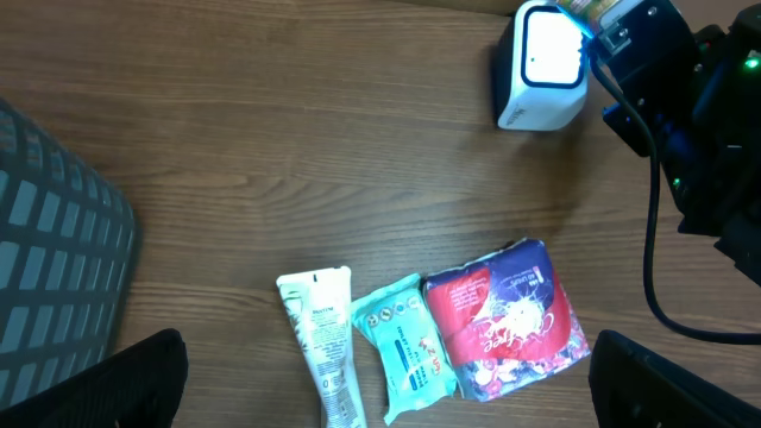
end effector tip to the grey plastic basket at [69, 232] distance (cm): 27.8
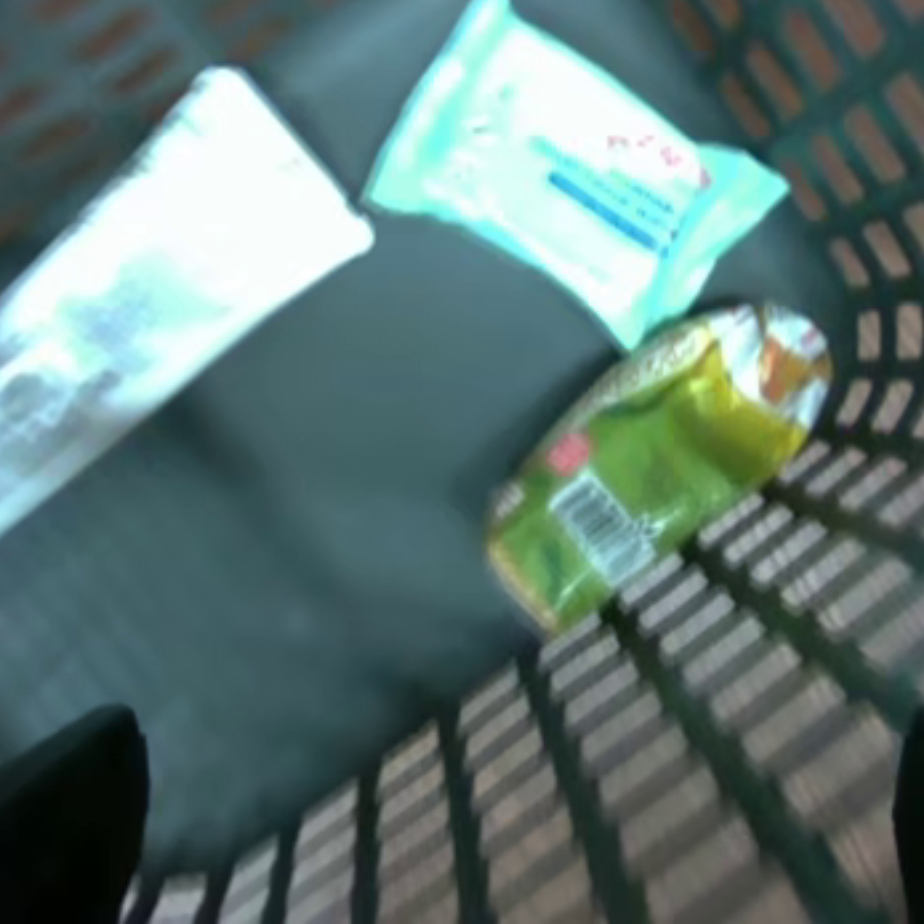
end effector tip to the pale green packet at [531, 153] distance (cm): 25.3
